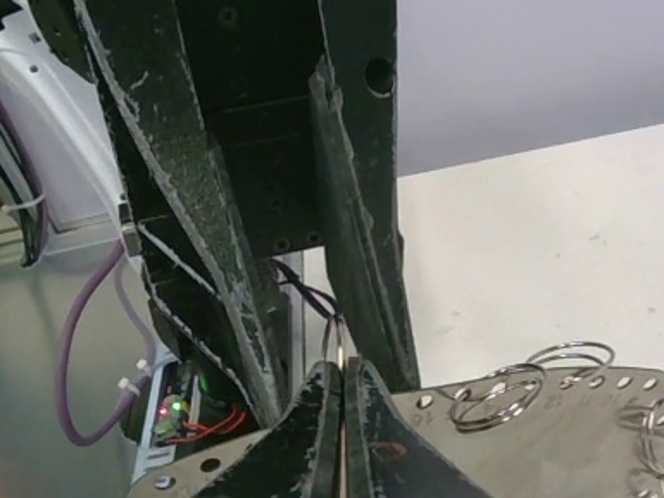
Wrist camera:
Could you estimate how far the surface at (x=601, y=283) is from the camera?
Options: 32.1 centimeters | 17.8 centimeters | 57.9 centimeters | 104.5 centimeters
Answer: 57.9 centimeters
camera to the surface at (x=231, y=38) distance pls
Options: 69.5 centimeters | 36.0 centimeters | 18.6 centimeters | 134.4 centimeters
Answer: 18.6 centimeters
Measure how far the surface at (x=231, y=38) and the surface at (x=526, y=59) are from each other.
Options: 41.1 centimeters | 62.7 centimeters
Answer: 62.7 centimeters
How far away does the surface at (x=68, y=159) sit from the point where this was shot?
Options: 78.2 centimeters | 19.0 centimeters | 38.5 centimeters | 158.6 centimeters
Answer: 78.2 centimeters
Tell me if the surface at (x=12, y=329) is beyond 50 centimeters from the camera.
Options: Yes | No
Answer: Yes
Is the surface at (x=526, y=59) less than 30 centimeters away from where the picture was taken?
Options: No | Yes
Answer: No
